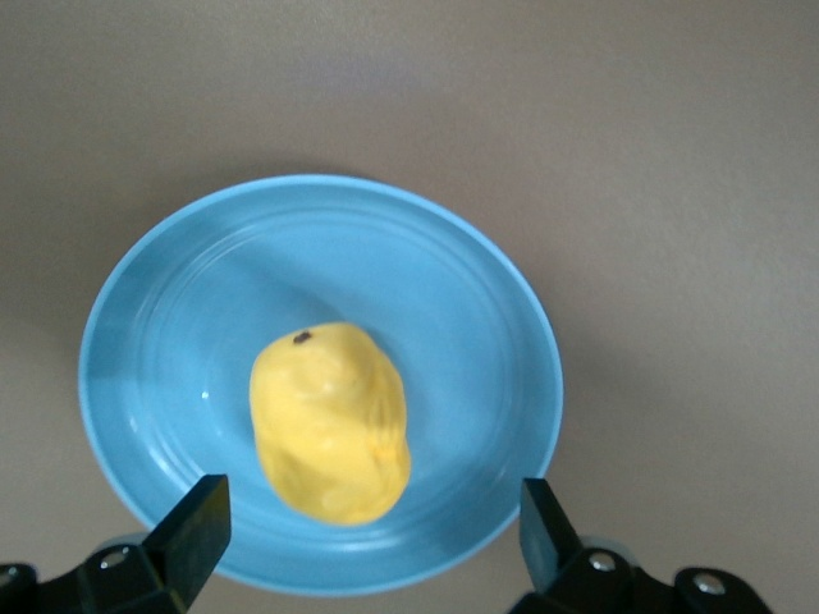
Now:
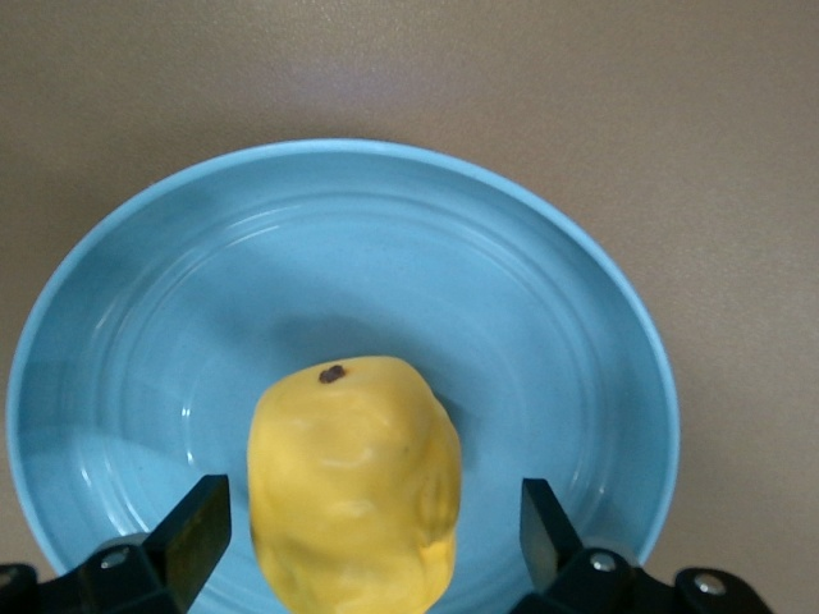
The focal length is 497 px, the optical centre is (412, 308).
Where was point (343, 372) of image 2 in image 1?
[309, 336]
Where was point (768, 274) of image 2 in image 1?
[626, 237]
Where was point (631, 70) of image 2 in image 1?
[501, 99]
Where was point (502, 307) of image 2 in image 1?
[426, 280]
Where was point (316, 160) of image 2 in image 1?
[276, 190]
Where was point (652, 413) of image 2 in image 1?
[541, 348]
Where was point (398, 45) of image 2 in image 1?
[328, 97]
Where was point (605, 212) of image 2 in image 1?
[497, 203]
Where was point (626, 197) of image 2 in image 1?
[510, 191]
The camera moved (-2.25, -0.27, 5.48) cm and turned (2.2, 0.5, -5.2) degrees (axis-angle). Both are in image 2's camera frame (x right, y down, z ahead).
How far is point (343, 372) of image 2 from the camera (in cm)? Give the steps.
Match in image 1: (309, 336)
Lens distortion: small
With the camera's turn undone = (309, 336) rotated by (-2.2, -0.5, 5.2) degrees = (301, 346)
Disparity in x = 301 - 343 = -42 px
Pixels from centre = 301 - 412 = -111 px
Depth = (focal length · move right - pixels from centre · move ahead) / disparity = (497 · (-2.25) - (-111) · 5.48) / (-42) = (-1118.25 - (-608.28)) / (-42) = -509.97 / (-42) = 12.1 cm
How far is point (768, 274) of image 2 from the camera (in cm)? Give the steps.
Match in image 1: (626, 237)
Lens distortion: small
With the camera's turn undone = (626, 237) rotated by (-2.2, -0.5, 5.2) degrees = (625, 276)
Disparity in x = 625 - 768 = -143 px
Pixels from centre = 625 - 412 = 213 px
Depth = (focal length · move right - pixels from centre · move ahead) / disparity = (497 · (-2.25) - 213 · 5.48) / (-143) = (-1118.25 - 1167.24) / (-143) = -2285.49 / (-143) = 16.0 cm
